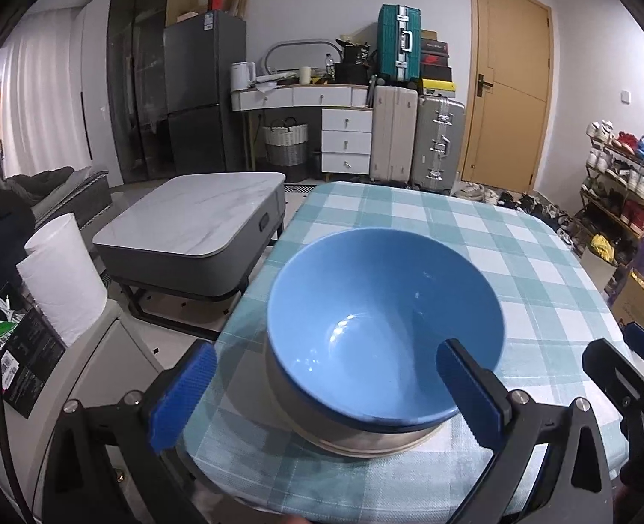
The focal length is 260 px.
nearer the camera? the top bowl located at <384, 322> or the grey marble-topped low table located at <192, 236>
The top bowl
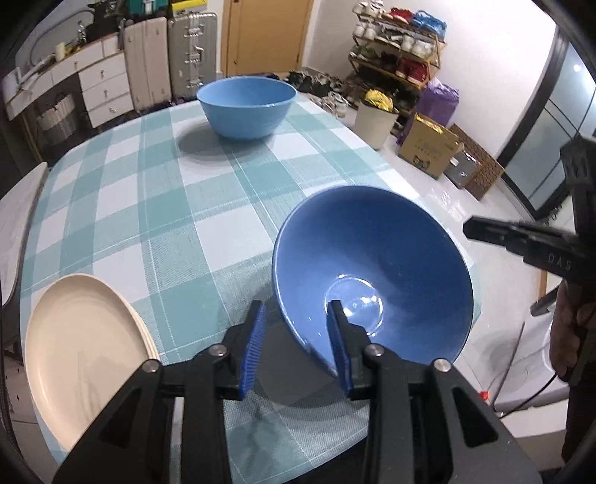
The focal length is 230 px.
nearer the camera? point <423, 346> or point <177, 257>
Point <423, 346>
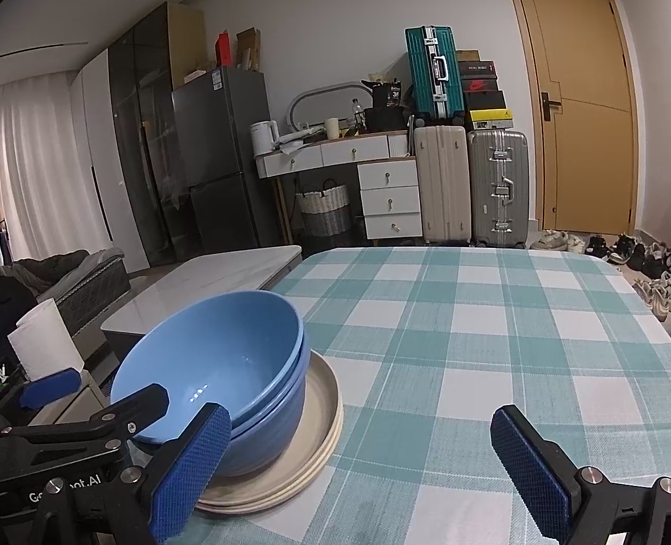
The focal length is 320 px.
nearer the camera? the light blue bowl located at <211, 353> or the checked table located at <450, 349>
The light blue bowl
